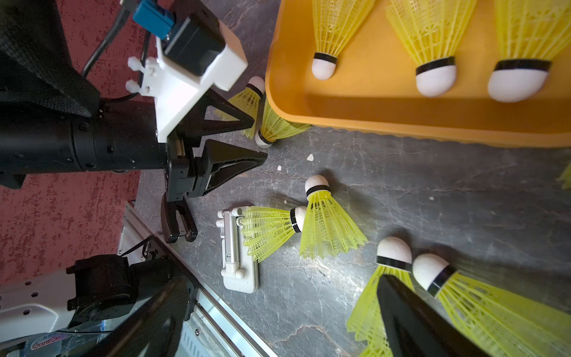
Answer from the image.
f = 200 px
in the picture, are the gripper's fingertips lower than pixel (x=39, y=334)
No.
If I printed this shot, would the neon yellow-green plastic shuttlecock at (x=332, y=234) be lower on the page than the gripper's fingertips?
No.
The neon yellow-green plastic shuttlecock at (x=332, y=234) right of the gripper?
Yes.
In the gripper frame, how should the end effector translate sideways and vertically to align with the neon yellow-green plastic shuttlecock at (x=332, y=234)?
It's 4.4 cm to the right and 3.9 cm down in the gripper's frame.
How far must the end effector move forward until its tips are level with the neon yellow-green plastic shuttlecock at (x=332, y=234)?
Looks like 7.8 cm.
